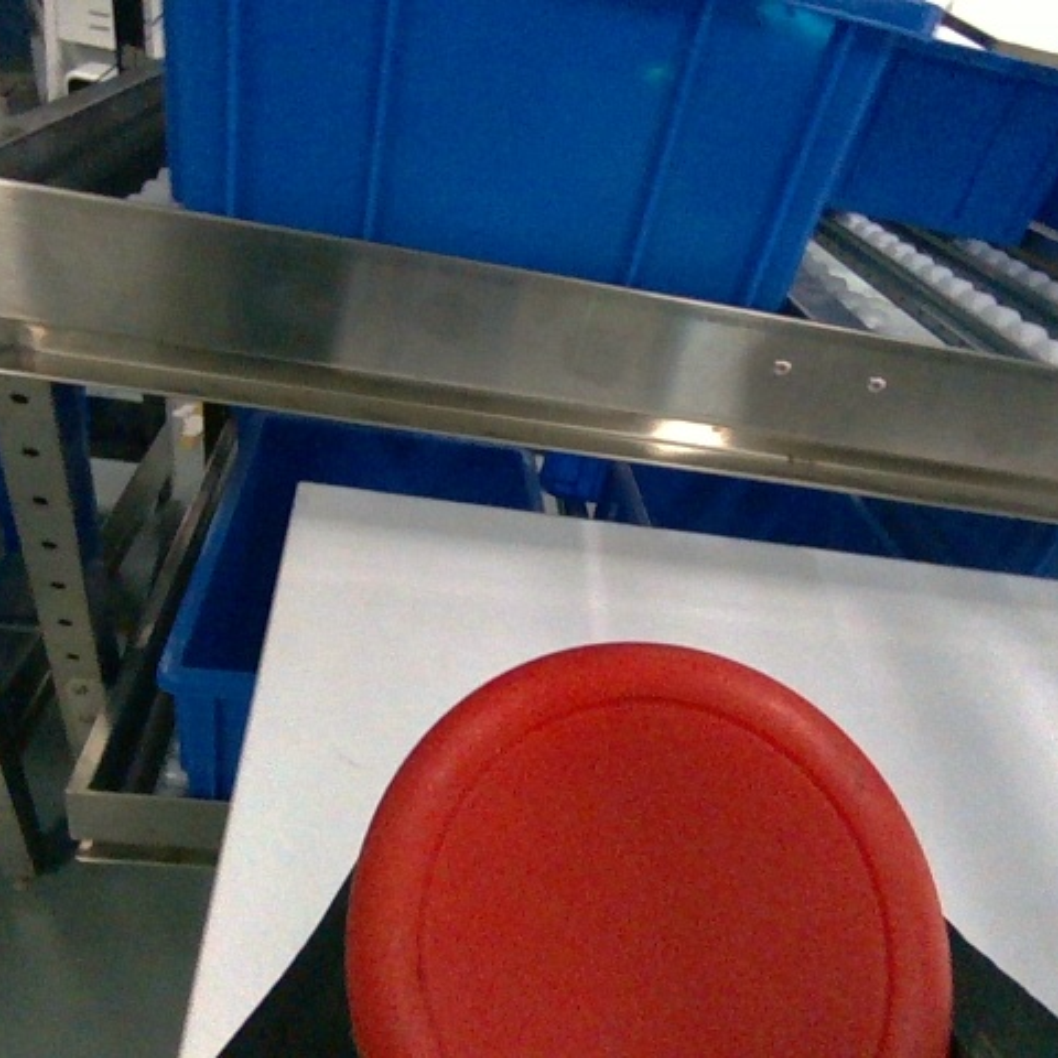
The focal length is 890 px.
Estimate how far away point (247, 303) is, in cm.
43.7
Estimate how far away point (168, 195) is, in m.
0.47
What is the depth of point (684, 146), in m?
0.42
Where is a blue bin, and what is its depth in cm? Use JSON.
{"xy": [516, 131], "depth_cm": 41.2}
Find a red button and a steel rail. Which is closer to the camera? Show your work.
Red button: pixel (644, 871), depth ≈ 6.7 cm
Steel rail: pixel (516, 355), depth ≈ 46.3 cm
Comparison: 6.7 < 46.3
Answer: red button
